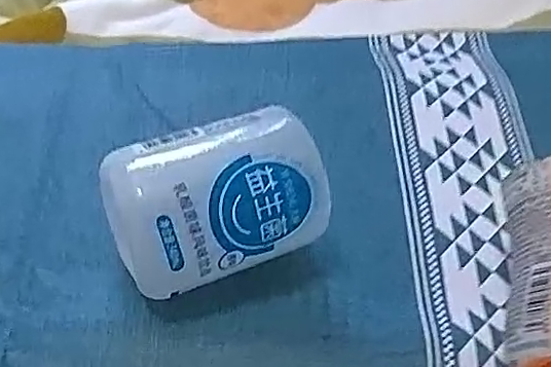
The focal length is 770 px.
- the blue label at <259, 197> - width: 3.9 centimetres
